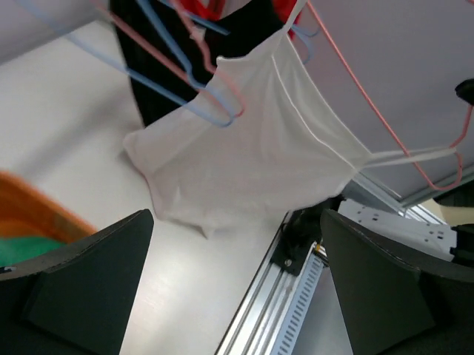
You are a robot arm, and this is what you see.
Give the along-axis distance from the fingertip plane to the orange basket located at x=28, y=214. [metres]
0.156 metres.
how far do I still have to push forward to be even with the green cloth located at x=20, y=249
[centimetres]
11.3 centimetres.
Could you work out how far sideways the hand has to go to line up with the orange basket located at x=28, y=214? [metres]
Left: 0.318 metres.
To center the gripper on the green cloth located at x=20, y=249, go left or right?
Left.
